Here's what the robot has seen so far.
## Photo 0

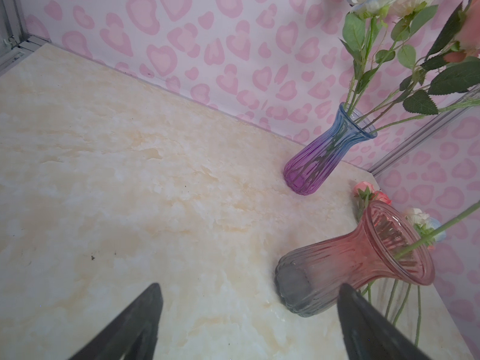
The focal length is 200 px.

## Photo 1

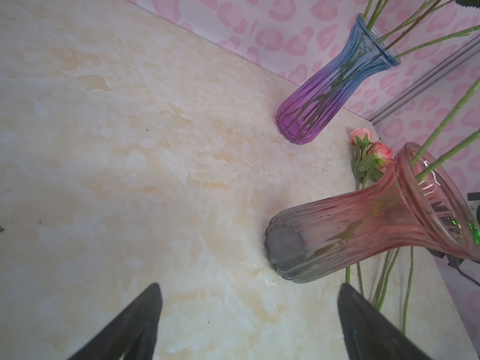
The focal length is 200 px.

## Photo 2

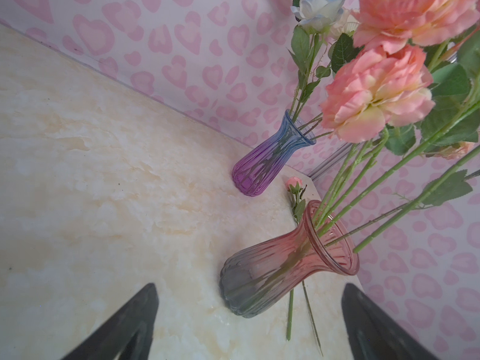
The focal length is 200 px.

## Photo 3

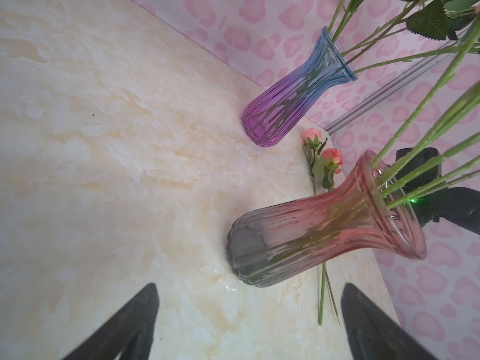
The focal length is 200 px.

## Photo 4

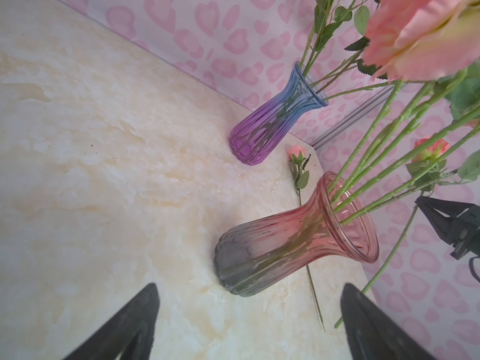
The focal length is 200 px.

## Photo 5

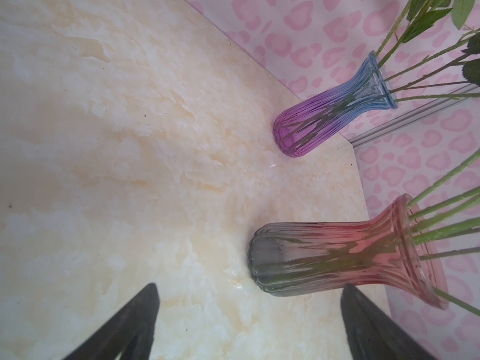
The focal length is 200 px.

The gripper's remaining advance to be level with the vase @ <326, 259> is 11.2 centimeters.
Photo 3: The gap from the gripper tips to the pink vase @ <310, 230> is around 14.5 centimeters.
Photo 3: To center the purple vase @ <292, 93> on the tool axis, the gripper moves 9.0 centimeters to the right and 5.2 centimeters up.
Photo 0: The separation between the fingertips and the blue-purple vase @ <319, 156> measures 44.2 centimeters.
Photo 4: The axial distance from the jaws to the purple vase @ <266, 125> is 38.4 centimeters.
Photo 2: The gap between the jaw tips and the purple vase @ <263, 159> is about 42.8 centimeters.
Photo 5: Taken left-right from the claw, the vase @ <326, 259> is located 9.5 centimeters to the right.
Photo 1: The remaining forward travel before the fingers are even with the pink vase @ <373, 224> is 9.5 centimeters.
